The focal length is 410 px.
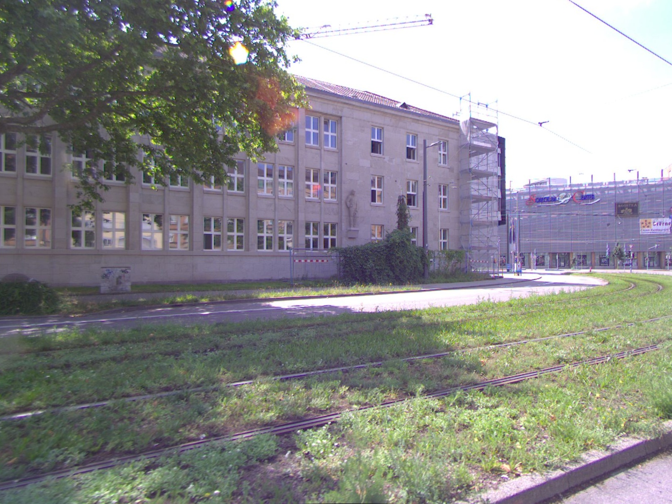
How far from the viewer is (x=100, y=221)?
22491mm

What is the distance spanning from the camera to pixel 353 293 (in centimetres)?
1818

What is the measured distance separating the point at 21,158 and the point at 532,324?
78.3 ft

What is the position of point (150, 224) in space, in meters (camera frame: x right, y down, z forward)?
(-10.43, -1.48, 23.63)

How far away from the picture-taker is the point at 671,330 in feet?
25.6

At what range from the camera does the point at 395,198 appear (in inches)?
1233

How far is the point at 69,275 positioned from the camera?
21366 mm

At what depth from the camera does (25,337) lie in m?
7.08

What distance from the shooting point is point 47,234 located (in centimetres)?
2135

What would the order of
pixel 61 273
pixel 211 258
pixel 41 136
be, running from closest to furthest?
pixel 41 136 < pixel 61 273 < pixel 211 258

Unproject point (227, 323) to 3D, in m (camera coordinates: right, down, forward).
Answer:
(-2.30, 1.46, 8.90)

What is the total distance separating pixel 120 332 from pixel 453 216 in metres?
30.1

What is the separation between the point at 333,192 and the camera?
31121 mm

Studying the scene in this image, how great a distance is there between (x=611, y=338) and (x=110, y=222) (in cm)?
2330

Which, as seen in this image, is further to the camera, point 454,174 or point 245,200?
point 454,174

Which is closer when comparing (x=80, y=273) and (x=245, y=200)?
(x=80, y=273)

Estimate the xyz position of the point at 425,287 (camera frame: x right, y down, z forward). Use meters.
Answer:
(4.69, 1.77, 21.45)

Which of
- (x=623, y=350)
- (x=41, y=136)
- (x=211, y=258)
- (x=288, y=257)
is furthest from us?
(x=288, y=257)

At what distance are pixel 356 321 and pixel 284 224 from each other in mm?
19115

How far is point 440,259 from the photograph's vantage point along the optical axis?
1314 inches

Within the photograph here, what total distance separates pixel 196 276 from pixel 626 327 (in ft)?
69.9

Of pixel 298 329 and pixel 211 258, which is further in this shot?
pixel 211 258

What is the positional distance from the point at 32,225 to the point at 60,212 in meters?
1.40
